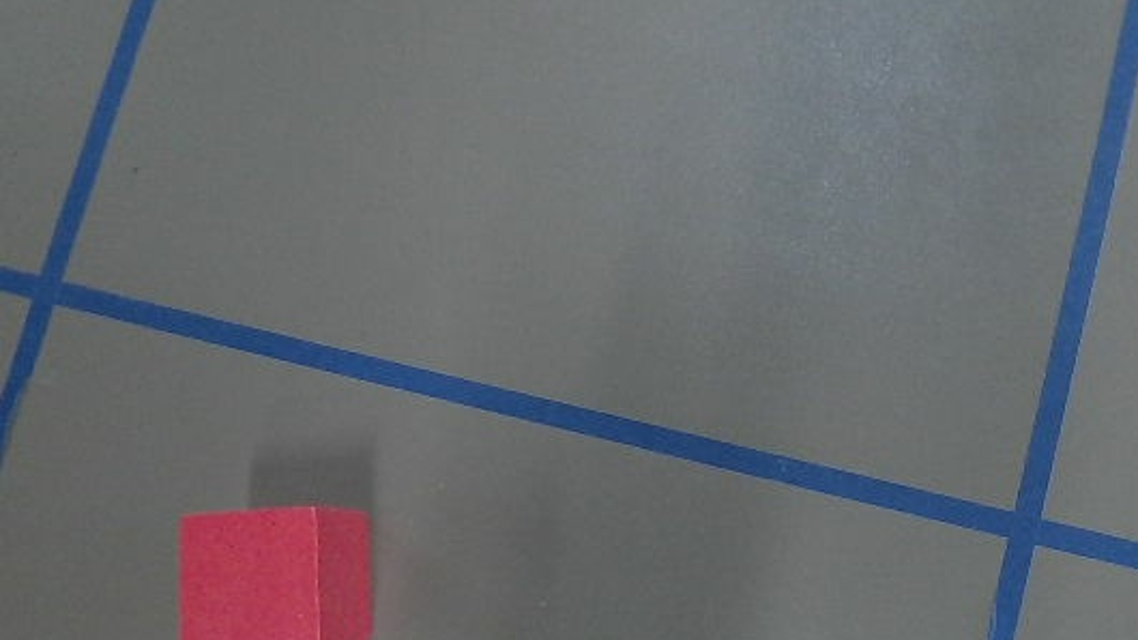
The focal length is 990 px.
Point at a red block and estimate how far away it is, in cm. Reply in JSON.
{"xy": [273, 576], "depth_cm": 33.7}
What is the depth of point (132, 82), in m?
0.414
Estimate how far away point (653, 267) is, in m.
0.393
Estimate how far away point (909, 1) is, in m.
0.399
